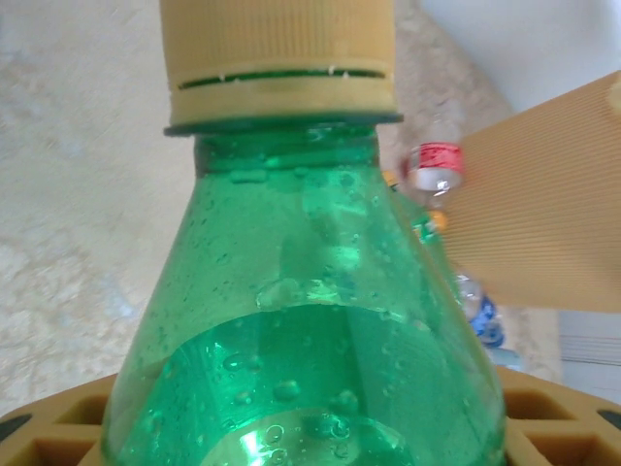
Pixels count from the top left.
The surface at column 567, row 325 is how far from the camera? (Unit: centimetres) 76.4 centimetres.
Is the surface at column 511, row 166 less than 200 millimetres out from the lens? Nope.
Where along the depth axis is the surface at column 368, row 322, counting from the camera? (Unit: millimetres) 52 millimetres.
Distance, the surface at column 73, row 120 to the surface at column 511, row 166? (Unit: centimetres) 39.8 centimetres.
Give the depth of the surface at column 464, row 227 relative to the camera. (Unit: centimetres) 42.2 centimetres.
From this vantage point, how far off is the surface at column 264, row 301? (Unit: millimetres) 53 millimetres.
